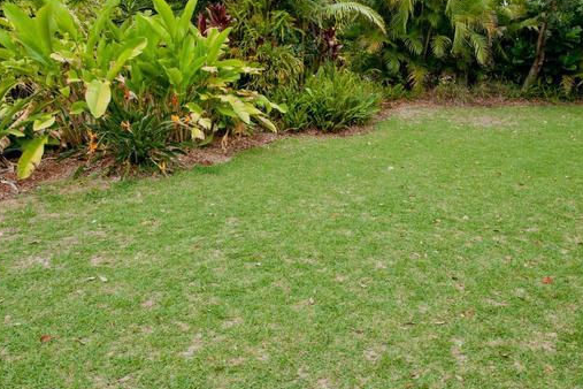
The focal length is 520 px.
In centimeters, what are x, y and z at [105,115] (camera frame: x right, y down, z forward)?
(-182, -77, 520)

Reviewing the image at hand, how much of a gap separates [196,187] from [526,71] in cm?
827

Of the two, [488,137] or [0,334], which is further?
[488,137]

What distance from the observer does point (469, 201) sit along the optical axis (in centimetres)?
447

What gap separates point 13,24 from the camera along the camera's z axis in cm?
486

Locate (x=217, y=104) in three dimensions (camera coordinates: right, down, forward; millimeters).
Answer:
(-844, -1056, 6129)

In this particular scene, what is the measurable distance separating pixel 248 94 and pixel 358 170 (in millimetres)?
1872

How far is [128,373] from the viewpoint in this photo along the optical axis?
95.9 inches

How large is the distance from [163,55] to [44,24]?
1.10 metres

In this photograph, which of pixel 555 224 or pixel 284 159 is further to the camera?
pixel 284 159

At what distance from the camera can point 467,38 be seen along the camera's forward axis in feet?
31.1

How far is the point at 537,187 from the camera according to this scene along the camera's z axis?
15.9 ft

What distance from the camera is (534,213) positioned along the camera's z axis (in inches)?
165

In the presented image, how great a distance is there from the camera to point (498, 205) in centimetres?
438

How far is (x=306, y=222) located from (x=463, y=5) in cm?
713

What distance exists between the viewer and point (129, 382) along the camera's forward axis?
2375 mm

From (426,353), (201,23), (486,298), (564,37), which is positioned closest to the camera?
(426,353)

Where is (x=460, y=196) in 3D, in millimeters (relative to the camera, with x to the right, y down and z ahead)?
(1546, 16, 4624)

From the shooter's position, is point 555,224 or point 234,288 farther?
point 555,224

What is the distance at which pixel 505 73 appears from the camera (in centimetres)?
1045

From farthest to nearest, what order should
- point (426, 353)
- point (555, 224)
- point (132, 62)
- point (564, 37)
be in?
1. point (564, 37)
2. point (132, 62)
3. point (555, 224)
4. point (426, 353)

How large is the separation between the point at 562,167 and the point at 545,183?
73 cm

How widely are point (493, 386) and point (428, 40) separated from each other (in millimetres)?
8772
